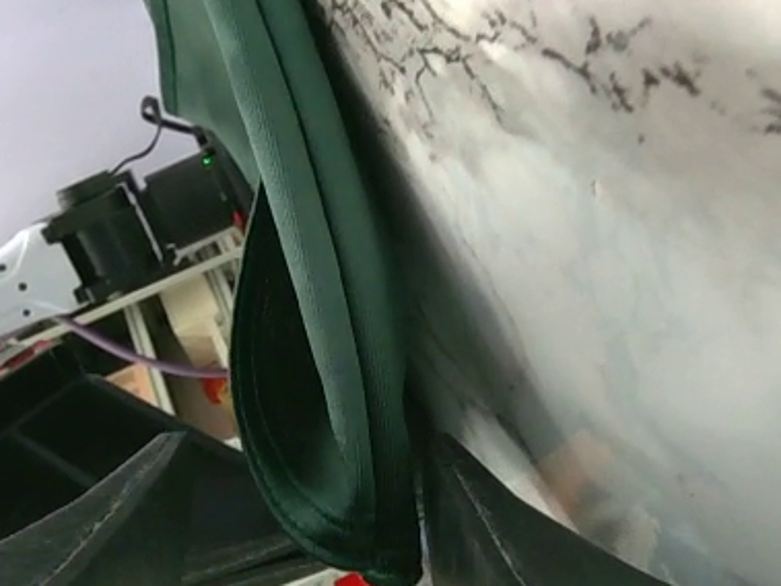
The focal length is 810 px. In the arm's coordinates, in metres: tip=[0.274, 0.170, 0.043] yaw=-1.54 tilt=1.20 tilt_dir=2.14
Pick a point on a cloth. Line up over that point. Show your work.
Cloth: pixel (320, 339)
Spot straight below the gripper: (372, 420)
Error right in the image ≈ -0.016 m
Error up in the image ≈ 0.012 m
Image right, in the arm's axes = (cos(yaw), sin(yaw)) = (cos(-1.54), sin(-1.54)) = (0.031, -1.000)
Image up, in the arm's axes = (-sin(yaw), cos(yaw)) = (1.000, 0.031)
Move = error right × image right + error up × image up = -0.016 × (0.031, -1.000) + 0.012 × (1.000, 0.031) = (0.012, 0.016) m
Goal = tip + move = (0.274, 0.170) + (0.012, 0.016) = (0.286, 0.186) m
Distance to move = √(0.012² + 0.016²) = 0.02000 m
Lined up before moving (within 0.02 m)? 0.02000 ≥ 0.02, so no
